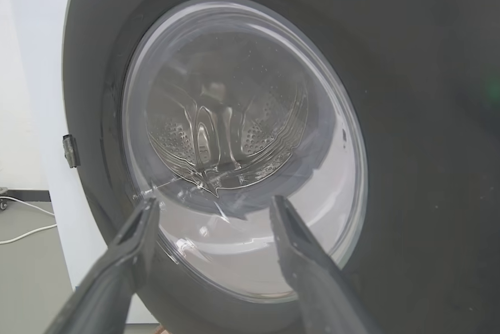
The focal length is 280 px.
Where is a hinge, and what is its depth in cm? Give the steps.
Pixel: (68, 140)
Edges: (67, 134), (73, 167)
Span in pixels = √((73 - 67)² + (167 - 134)²) = 34 px
Actual span ≈ 4.8 cm
Depth = focal length × actual span / span in pixels = 280 × 4.8 / 34 = 39.5 cm
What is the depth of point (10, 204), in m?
1.117
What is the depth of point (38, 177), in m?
1.087
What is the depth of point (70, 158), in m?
0.416
